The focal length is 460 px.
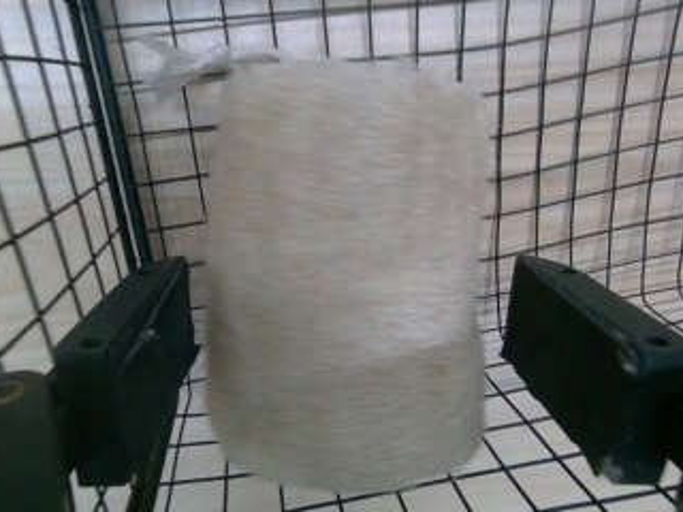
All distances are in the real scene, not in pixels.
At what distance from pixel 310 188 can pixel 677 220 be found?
0.501ft

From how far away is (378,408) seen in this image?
0.078 metres

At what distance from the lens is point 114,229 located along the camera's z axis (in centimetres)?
12.9

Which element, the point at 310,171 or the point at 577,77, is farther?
the point at 577,77

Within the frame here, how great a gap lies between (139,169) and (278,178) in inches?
2.88

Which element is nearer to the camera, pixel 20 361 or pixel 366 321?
pixel 366 321

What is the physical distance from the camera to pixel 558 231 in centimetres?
15.7

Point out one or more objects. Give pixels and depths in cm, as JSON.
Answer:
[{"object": "cream fuzzy roll", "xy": [344, 265], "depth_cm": 6.9}]

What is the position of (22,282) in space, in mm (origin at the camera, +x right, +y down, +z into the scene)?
(-94, 8, 128)

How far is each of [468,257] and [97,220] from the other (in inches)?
4.02

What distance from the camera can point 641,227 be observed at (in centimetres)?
16.2

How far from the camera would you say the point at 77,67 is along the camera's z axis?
0.373 feet

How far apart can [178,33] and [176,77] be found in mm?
11

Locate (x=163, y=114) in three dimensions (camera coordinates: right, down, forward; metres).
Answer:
(-0.048, -0.038, 0.121)

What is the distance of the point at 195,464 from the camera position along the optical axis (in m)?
0.161

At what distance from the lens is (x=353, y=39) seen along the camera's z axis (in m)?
0.125

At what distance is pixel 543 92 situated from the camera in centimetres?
14.0
